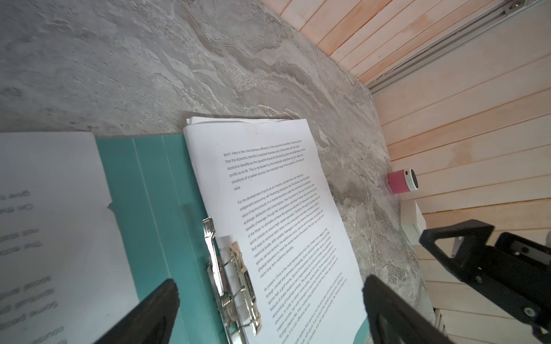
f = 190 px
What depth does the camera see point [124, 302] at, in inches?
4.8 in

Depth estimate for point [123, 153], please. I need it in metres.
0.140 m

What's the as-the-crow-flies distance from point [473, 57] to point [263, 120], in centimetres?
70.5 cm

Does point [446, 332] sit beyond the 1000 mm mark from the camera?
No

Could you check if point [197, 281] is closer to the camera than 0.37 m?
Yes

